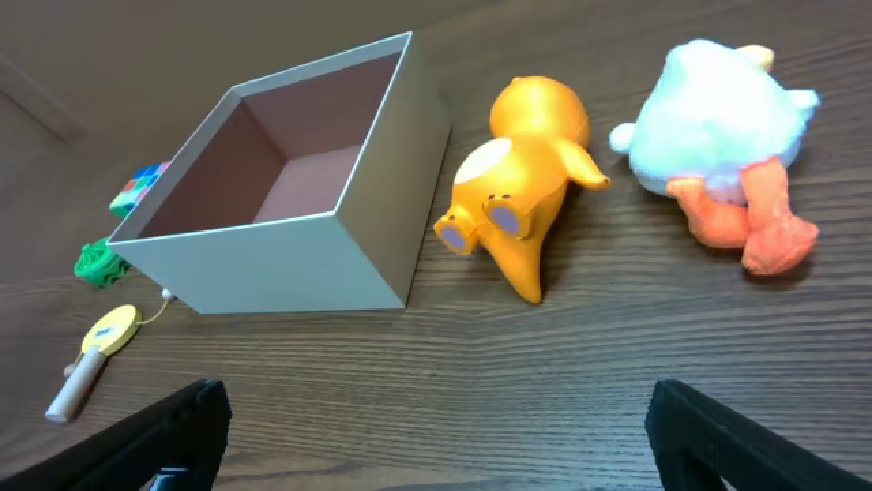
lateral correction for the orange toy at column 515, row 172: right
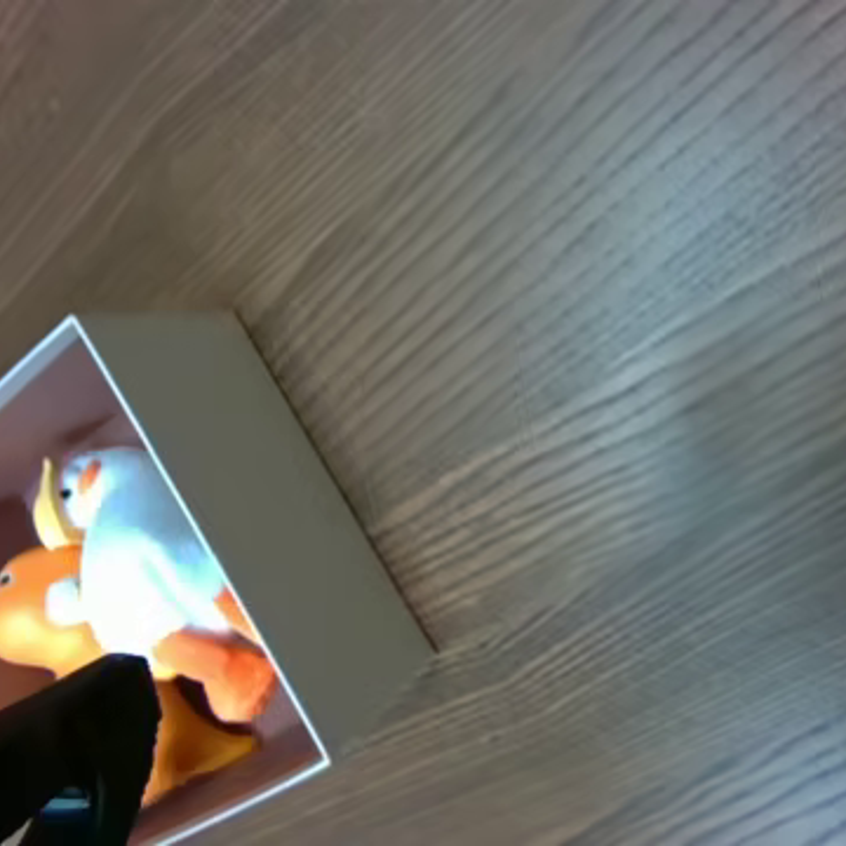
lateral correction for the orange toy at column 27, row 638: left
